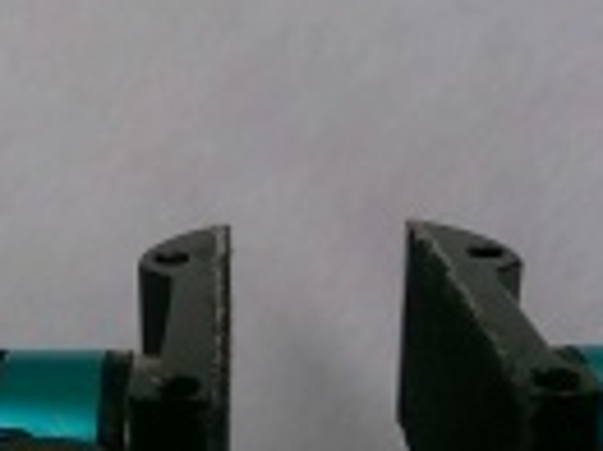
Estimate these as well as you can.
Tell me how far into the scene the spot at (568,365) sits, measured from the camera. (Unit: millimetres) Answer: Roughly 79 mm from the viewpoint.
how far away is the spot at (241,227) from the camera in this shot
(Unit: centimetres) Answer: The spot at (241,227) sits about 16.2 cm away.
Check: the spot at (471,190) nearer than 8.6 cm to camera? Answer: no
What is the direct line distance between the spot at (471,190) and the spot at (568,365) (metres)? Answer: 0.087 m or so.
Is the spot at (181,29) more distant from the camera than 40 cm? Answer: no
